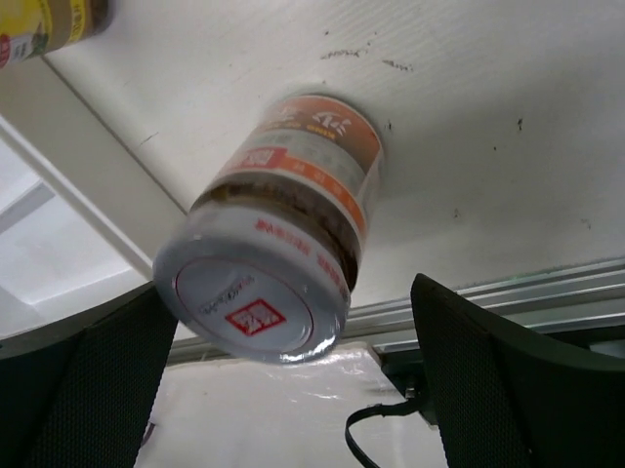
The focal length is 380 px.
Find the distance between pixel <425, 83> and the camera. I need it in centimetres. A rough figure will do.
Approx. 15 centimetres.
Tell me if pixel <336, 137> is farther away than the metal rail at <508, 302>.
No.
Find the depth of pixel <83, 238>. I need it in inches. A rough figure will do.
Approx. 11 inches.
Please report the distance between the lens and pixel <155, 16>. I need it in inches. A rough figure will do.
Approx. 6 inches.
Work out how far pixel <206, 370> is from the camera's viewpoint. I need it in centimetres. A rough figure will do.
Approx. 37 centimetres.
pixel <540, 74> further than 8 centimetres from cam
Yes.
